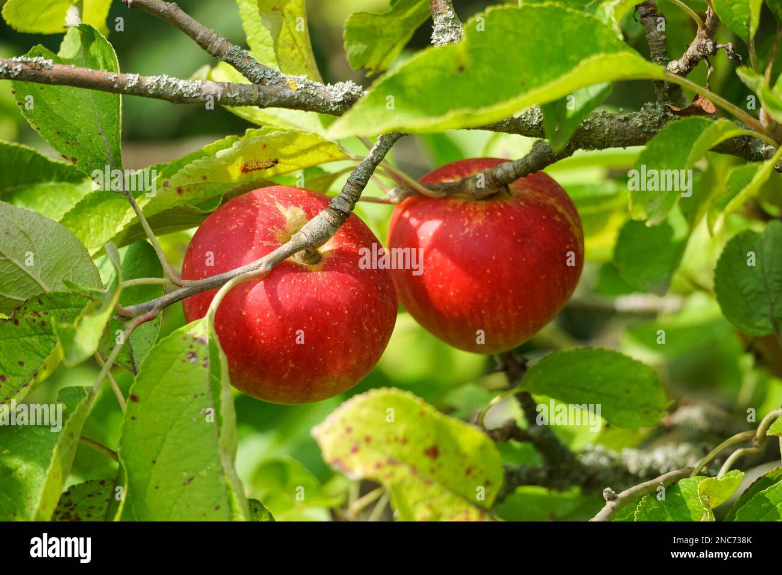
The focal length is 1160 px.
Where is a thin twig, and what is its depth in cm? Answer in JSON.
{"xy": [297, 241], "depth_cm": 40.4}
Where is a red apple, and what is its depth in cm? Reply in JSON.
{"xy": [292, 299], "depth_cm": 40.3}
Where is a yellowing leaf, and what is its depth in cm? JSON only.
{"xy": [413, 455], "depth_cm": 34.4}
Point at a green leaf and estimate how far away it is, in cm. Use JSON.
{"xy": [487, 64], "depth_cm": 33.7}
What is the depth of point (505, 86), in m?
0.33
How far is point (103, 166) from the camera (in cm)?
44.8
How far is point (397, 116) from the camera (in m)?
0.33
